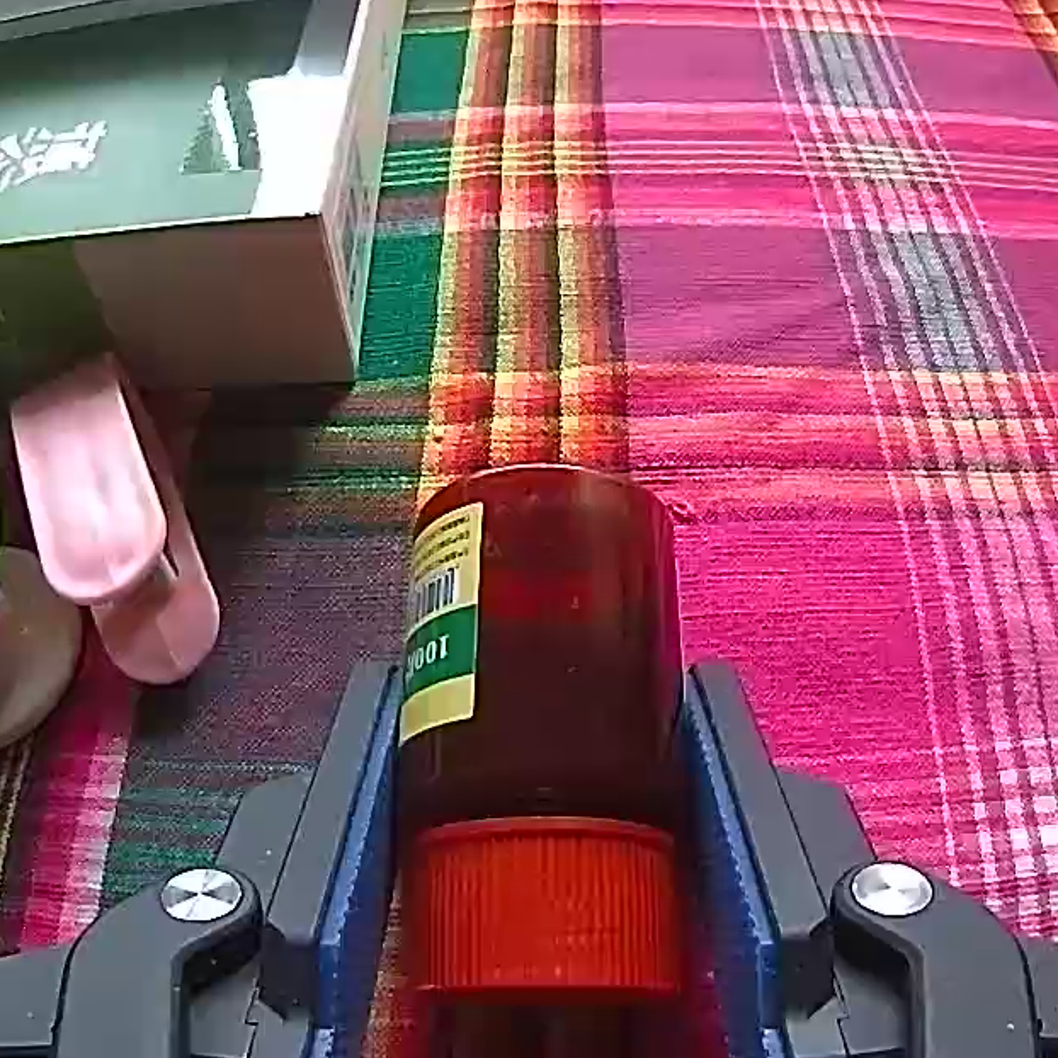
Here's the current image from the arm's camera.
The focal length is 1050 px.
<question>Quick one: is the red-capped bottle under 6cm wide? Write 1 for yes and 0 for no.</question>
<answer>1</answer>
<question>Say the depth of the red-capped bottle. [centimeters]</question>
<answer>9.4cm</answer>
